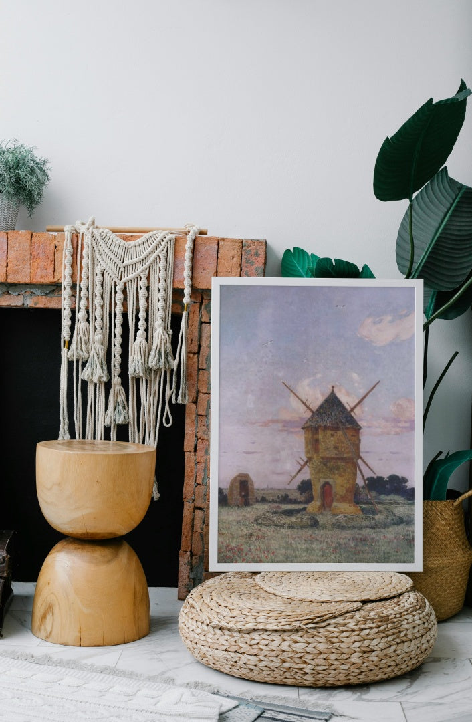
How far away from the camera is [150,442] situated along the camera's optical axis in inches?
87.0

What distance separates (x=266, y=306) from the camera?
79.5 inches

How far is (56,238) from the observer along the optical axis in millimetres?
2184

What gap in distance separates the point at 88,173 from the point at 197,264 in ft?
2.01

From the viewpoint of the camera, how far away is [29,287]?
7.37 ft

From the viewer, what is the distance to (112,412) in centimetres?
220

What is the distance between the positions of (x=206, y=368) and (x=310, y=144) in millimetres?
935

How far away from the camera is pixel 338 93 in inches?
94.7

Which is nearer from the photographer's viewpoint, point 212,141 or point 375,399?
point 375,399

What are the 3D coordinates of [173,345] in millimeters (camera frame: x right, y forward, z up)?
(-227, 2342, 57)

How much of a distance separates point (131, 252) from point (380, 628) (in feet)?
4.53

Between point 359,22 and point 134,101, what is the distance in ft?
2.93

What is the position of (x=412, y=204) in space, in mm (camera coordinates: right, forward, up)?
(565, 2064, 501)

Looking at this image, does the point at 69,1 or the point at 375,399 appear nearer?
the point at 375,399

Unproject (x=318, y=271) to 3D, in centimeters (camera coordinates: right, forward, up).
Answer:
(27, 209, 29)

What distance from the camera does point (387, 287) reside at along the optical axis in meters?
2.00

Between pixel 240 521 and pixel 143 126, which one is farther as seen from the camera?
pixel 143 126

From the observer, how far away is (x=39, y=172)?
2244 mm

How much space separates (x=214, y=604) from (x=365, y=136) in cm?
173

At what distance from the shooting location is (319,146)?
94.7 inches

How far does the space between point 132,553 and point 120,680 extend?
39cm
